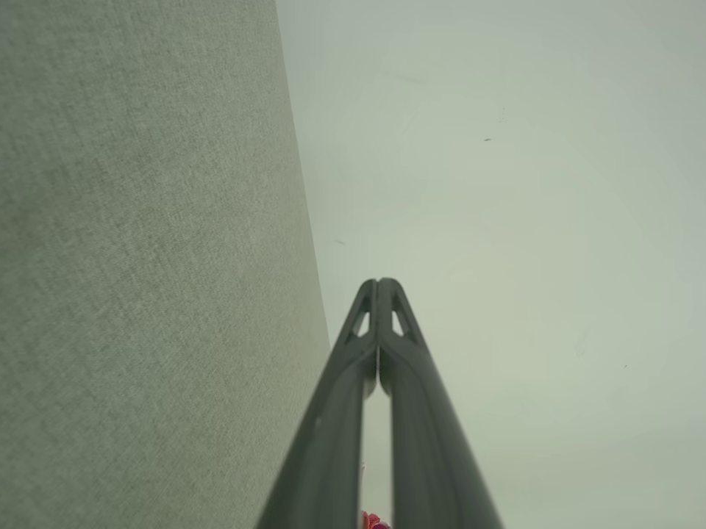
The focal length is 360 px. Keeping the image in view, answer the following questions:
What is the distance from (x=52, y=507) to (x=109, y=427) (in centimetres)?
3.6

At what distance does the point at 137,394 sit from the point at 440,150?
0.52 metres

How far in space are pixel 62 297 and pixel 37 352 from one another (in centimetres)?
2.3

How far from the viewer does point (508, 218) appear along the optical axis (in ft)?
1.88

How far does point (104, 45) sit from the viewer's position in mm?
168

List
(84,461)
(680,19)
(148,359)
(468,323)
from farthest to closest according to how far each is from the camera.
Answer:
1. (468,323)
2. (680,19)
3. (148,359)
4. (84,461)

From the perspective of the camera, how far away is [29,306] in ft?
0.44

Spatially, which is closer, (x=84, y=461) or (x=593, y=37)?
(x=84, y=461)

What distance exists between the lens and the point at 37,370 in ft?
0.45

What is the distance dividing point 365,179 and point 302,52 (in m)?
0.20

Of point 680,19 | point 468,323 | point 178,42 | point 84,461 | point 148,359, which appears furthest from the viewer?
point 468,323

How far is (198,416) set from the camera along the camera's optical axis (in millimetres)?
232

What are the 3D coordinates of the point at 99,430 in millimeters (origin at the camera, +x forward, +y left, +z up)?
(161, 116, -76)

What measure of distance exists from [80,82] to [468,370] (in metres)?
0.68

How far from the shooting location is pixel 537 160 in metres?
0.53

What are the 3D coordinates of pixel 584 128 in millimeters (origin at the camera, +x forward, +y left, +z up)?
(491, -333, 196)

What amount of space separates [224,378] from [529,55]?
21.83 inches

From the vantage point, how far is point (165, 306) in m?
0.20

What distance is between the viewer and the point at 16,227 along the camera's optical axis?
0.13 m

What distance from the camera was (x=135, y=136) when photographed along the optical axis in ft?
0.61

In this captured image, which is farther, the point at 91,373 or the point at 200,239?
the point at 200,239

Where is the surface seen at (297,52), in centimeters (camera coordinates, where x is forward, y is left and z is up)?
(52.6, 7.9, 30.8)

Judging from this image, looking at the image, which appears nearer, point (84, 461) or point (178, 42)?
point (84, 461)
